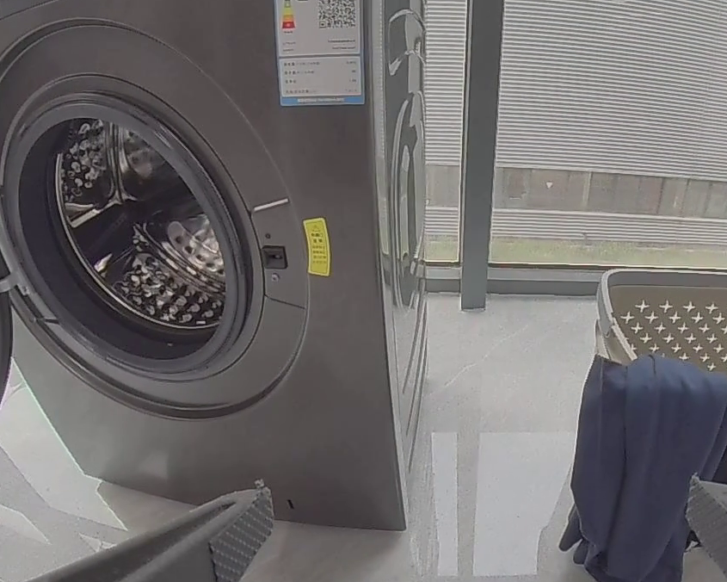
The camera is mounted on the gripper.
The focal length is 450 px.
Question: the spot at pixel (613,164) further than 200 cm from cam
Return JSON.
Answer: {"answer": false}

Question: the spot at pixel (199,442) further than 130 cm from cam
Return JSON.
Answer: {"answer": false}

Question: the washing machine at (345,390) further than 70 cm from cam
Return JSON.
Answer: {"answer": false}

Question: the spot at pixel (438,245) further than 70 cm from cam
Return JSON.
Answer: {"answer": true}

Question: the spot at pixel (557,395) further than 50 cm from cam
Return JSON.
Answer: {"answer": true}

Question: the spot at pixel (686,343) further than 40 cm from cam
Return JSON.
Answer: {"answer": true}

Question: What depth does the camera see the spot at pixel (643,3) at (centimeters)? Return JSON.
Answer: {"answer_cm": 79.8}

